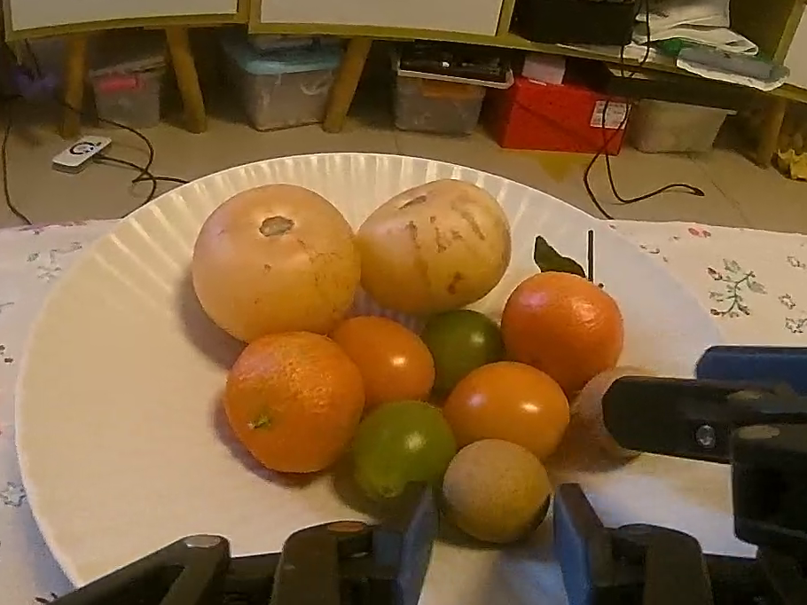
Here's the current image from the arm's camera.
### How wide do my fingers need to spread to hold the orange fruit @ (293,399), in mm?
About 37 mm.

